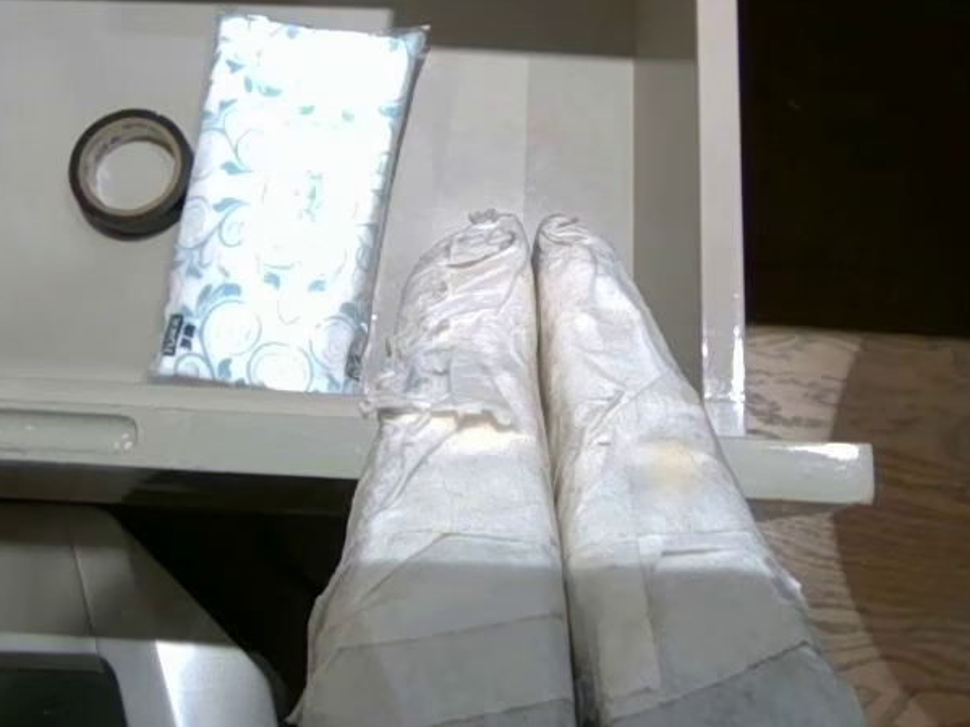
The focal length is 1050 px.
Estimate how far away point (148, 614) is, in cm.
62.5
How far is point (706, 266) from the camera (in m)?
0.380
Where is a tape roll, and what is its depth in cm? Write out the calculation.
Pixel: (127, 128)
Edge pixels: (131, 109), (131, 238)
Size in the image = 238 - 109 = 129 px
True size ≈ 7.0 cm
Distance = focal length × true size / size in the image = 1050 × 7.0 / 129 = 57.0 cm
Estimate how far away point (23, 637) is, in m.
0.620
